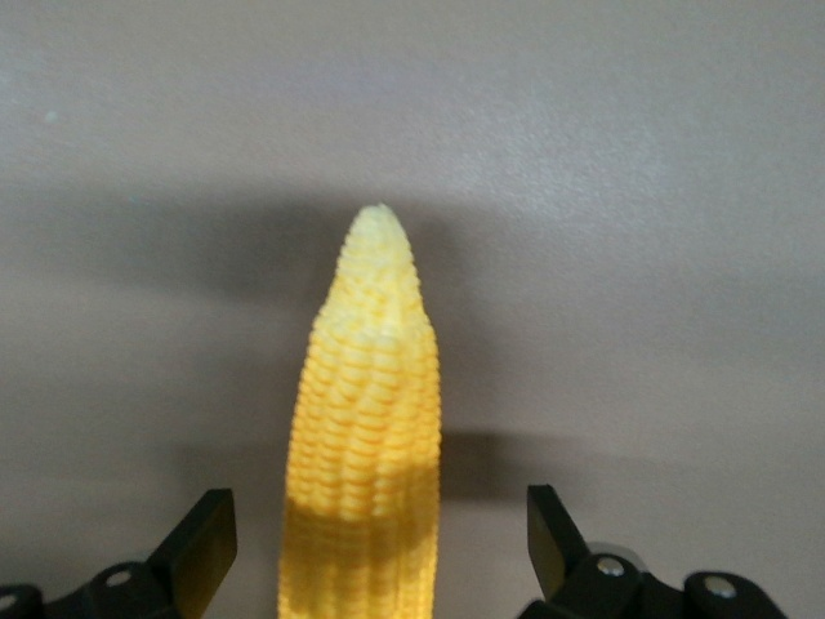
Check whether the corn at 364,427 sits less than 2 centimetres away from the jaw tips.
Nope.
